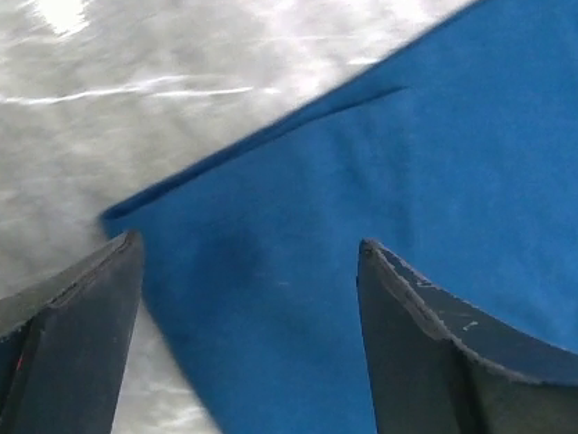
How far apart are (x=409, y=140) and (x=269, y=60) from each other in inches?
3.18

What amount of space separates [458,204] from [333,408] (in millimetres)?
116

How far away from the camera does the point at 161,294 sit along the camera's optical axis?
0.200m

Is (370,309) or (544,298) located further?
(544,298)

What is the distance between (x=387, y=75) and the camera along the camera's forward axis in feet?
0.745

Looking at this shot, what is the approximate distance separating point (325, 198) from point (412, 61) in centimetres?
7.2

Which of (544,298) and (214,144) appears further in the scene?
(544,298)

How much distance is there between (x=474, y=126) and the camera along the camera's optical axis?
0.263 meters

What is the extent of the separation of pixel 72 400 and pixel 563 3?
0.945 feet

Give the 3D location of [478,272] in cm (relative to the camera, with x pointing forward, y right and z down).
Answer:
(29.7, 10.2, 2.9)

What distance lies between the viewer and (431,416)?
0.084 metres

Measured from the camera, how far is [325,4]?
20.2cm

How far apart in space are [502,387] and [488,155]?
0.234m

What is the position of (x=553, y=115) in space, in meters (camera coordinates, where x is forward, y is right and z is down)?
(0.294, 0.144, -0.055)

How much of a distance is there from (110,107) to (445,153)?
15.8 cm

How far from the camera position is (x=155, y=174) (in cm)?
18.6

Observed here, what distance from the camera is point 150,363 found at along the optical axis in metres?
0.207

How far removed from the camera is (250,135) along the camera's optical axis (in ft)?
0.660

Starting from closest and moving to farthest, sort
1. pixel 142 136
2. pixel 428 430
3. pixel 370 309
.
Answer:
pixel 428 430
pixel 370 309
pixel 142 136

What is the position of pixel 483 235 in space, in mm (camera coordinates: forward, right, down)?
(290, 102, 9)

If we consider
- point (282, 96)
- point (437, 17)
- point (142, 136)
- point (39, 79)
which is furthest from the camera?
point (437, 17)

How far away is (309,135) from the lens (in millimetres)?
212

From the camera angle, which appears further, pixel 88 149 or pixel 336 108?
pixel 336 108
